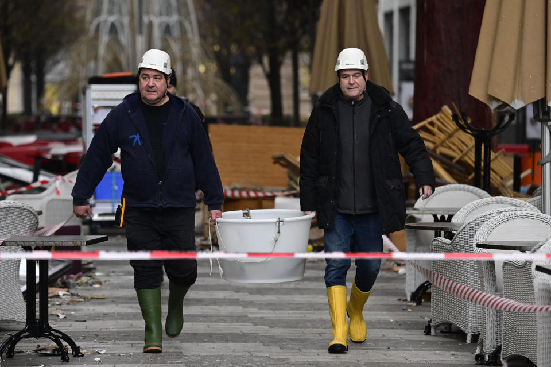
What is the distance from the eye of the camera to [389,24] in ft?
166

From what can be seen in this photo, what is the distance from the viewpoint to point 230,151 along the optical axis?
28.2m

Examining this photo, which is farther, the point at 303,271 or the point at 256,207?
the point at 256,207

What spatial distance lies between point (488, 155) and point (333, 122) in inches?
193

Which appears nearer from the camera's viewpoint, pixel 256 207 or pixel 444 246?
pixel 444 246

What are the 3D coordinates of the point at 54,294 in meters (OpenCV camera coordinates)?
(-2.04, 1.03, 17.58)

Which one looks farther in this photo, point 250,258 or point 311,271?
point 311,271

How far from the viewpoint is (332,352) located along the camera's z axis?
1297 centimetres

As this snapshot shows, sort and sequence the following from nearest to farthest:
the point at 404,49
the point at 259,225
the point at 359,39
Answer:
1. the point at 259,225
2. the point at 359,39
3. the point at 404,49

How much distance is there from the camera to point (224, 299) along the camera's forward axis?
17.5m

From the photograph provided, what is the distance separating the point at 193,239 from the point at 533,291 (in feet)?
10.0

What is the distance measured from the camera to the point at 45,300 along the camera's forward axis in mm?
12625

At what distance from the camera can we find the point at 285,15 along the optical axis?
197 feet

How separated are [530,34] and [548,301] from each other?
4.44 m

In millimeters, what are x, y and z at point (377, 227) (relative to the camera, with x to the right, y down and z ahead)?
(712, 307, 13258)

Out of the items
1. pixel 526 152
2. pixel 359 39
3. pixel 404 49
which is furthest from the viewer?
pixel 404 49

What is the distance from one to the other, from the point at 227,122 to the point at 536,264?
59.4 meters

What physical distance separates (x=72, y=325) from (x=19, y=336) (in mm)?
2480

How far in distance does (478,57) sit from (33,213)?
370 cm

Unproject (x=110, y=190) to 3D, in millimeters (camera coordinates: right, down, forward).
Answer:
(-2333, 97, 26984)

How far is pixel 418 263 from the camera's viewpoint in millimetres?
15391

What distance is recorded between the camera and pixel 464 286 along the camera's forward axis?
12820mm

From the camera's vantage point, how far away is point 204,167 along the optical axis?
13.2 meters
